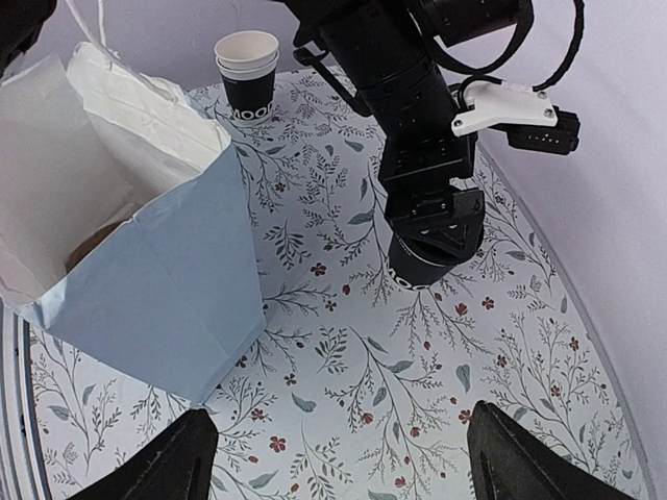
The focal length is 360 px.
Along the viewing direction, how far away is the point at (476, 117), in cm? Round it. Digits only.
21
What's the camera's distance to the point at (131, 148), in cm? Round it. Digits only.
24
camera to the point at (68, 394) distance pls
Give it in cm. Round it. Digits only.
30
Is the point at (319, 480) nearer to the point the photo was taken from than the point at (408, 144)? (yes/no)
no
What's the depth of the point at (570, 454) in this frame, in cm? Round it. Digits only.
32
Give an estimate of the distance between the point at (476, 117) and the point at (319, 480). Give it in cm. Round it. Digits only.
34
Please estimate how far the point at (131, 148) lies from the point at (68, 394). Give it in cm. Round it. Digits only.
28
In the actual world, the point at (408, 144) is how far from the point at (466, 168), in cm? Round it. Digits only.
5
